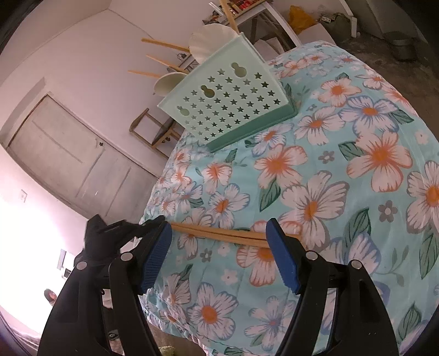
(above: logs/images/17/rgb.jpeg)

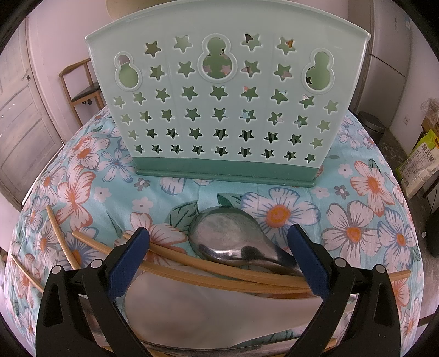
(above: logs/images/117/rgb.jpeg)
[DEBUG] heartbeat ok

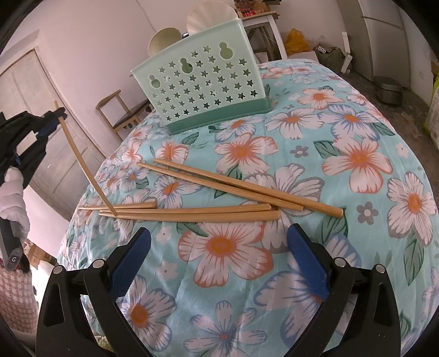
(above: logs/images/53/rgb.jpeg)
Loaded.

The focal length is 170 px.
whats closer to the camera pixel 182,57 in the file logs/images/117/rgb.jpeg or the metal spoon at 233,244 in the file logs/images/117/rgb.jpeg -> Pixel 182,57 in the file logs/images/117/rgb.jpeg, it seems.
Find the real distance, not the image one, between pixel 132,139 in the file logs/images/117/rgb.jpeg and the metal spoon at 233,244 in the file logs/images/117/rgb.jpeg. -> About 11.7 centimeters.
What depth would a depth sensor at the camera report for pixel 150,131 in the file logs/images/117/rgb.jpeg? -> That's 12.2 centimeters.
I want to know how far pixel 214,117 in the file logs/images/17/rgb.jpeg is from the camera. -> The camera is 26.4 centimeters from pixel 214,117 in the file logs/images/17/rgb.jpeg.
